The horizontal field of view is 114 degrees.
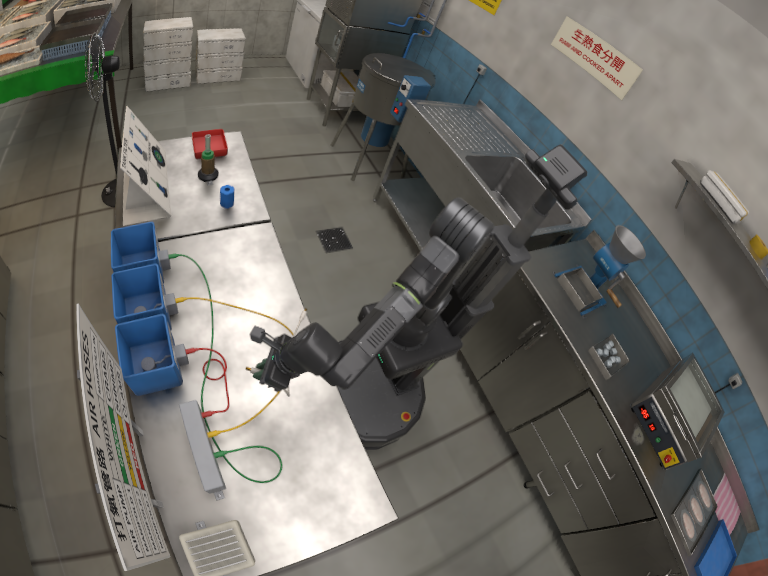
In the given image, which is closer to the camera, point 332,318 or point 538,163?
point 538,163

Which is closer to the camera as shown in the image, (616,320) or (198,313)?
(198,313)

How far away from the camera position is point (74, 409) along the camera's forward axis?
4.688ft

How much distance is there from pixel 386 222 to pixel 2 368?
2.716 m

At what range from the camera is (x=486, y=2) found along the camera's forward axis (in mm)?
2139

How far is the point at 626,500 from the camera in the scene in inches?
51.33

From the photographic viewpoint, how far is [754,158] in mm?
1078

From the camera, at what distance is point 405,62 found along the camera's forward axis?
261.3 centimetres

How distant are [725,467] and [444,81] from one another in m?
3.283

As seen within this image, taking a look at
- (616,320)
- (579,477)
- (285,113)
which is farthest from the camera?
(285,113)

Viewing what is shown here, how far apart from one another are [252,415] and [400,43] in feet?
10.348

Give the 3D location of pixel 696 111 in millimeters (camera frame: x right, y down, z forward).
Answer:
(1490, -842, 1269)

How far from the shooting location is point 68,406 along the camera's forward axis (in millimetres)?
1422

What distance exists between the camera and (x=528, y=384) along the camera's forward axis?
177.5 cm

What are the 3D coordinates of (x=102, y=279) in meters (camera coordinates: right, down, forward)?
(-1.676, -0.051, 1.866)

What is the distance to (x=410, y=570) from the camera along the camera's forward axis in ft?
4.980

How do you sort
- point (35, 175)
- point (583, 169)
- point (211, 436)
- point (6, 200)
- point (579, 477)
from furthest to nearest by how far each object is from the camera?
point (35, 175) → point (6, 200) → point (579, 477) → point (211, 436) → point (583, 169)

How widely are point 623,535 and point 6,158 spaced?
5.016 m

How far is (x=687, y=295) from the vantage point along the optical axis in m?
1.537

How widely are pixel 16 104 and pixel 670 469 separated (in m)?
5.995

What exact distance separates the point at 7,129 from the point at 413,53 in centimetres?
400.4

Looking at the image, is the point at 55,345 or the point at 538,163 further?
the point at 55,345

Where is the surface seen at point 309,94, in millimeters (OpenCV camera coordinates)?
(-757, -1965, 3522)
